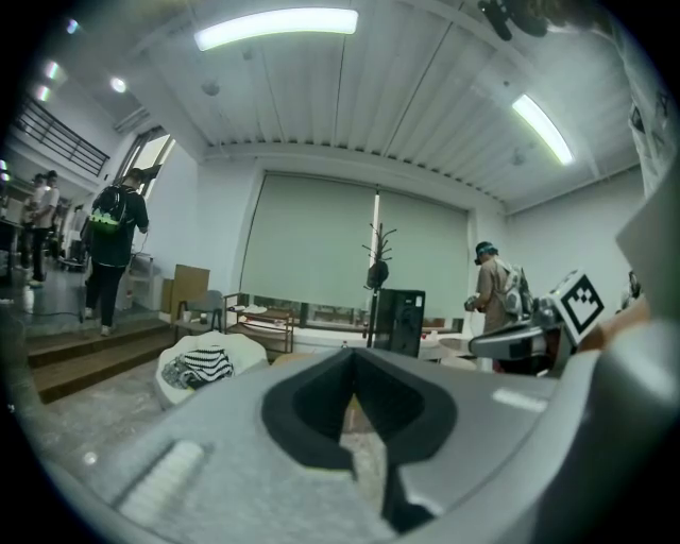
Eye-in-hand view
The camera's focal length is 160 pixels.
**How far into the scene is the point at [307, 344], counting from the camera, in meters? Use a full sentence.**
The z-distance from the camera to the point at [307, 344] is 1.71 m.

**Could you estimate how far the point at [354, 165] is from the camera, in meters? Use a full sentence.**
The distance from the camera to the point at [354, 165] is 1.88 m.

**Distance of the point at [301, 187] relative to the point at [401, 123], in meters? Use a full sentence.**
Between the point at [401, 123] and the point at [301, 187], the distance is 1.47 m.

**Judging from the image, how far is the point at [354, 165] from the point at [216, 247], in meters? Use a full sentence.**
From the point at [354, 165] to the point at [216, 247] it is 2.04 m.

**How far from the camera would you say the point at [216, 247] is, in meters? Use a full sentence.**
The point at [216, 247] has a depth from the camera of 1.67 m.

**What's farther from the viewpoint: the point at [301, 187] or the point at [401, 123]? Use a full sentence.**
Between the point at [301, 187] and the point at [401, 123], the more distant from the lens is the point at [301, 187].

